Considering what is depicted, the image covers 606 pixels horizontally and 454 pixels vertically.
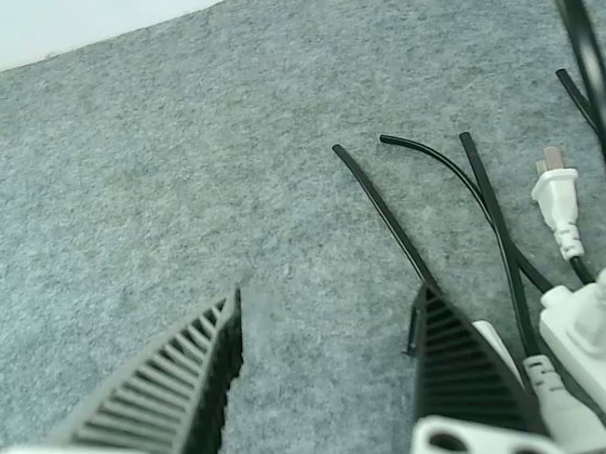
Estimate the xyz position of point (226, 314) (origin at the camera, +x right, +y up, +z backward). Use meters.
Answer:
(-0.018, -0.020, -0.113)

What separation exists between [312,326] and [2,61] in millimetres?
443

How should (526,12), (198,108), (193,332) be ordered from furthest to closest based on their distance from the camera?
(198,108) > (526,12) > (193,332)

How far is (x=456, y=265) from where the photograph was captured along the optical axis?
238mm

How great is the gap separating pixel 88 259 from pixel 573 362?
0.892ft

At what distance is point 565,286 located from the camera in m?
0.219

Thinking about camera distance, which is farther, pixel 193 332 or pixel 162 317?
pixel 162 317

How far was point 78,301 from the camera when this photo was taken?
0.295 meters

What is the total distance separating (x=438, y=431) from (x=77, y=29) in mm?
491

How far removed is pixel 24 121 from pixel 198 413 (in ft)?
1.416

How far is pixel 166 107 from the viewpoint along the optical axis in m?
0.377

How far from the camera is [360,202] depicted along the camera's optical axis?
0.274 metres

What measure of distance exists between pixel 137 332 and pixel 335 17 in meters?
0.266

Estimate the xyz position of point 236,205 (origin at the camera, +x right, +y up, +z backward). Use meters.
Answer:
(-0.041, 0.013, -0.299)

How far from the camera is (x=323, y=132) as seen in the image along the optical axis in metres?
0.310

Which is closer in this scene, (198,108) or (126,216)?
(126,216)

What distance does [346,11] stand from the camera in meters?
0.368

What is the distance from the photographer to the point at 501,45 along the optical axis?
301mm

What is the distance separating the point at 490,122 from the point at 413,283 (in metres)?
0.107

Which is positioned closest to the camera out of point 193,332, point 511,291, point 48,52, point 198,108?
point 193,332

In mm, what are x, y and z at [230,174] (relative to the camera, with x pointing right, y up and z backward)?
(-47, 34, -316)

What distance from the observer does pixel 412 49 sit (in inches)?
12.78

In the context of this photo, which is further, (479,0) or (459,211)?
(479,0)
